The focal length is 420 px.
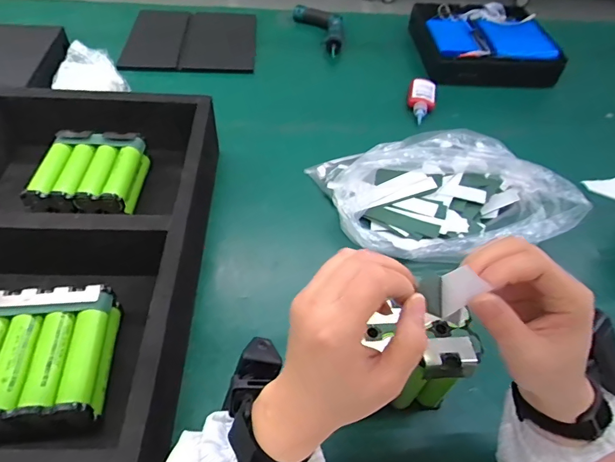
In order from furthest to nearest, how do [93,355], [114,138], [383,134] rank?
[383,134], [114,138], [93,355]

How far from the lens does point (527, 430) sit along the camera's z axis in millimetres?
357

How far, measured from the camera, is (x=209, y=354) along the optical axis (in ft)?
1.768

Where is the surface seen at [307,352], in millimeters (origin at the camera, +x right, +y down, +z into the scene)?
(0, 69, 240)

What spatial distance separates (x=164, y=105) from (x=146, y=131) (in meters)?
0.054

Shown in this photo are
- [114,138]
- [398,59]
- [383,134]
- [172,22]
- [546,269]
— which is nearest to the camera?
[546,269]

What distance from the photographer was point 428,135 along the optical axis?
2.713 ft

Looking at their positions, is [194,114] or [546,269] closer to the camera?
[546,269]

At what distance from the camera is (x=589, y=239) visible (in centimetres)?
69.2

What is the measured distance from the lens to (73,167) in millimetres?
621

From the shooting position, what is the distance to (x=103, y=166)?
629 millimetres

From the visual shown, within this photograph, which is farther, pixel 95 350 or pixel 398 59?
pixel 398 59

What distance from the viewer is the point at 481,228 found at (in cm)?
67.0

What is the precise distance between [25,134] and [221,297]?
1.520 feet

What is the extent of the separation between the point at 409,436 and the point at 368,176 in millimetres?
386

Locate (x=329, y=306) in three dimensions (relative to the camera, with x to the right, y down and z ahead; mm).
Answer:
(12, 42, 235)

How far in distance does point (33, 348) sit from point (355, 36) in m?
1.210

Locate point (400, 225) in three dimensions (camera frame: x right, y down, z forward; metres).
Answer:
(0.147, -0.008, 0.672)

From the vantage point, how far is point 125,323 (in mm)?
525

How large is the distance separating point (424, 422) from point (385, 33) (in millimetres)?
1070

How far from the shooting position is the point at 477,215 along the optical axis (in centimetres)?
70.4

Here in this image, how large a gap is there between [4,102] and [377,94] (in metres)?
1.042

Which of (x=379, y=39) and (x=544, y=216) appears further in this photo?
(x=379, y=39)
